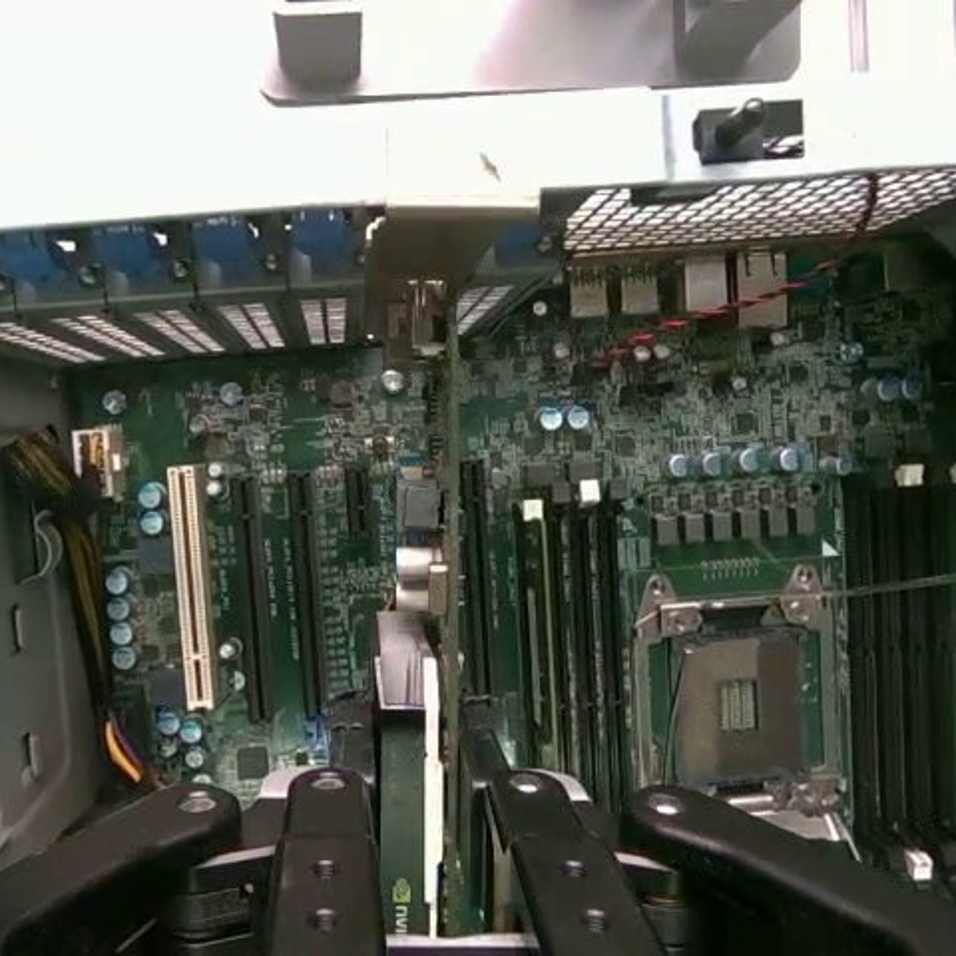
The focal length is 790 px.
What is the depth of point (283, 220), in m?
0.17
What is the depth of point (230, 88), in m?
0.29
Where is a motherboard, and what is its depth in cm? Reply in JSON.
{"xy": [682, 427], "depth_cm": 28.7}
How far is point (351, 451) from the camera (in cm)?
28.4
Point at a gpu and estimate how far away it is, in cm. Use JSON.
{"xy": [409, 688], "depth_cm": 14.1}
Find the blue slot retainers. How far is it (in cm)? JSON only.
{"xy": [126, 259], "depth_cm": 16.3}
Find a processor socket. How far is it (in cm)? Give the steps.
Position in the image: (733, 700)
Edges: (634, 684), (834, 670)
Size in pixels = √((834 − 634)² + (684 − 670)²) = 200 px
True size ≈ 7.7 cm
Depth = focal length × true size / size in pixels = 790 × 7.7 / 200 = 30.4 cm
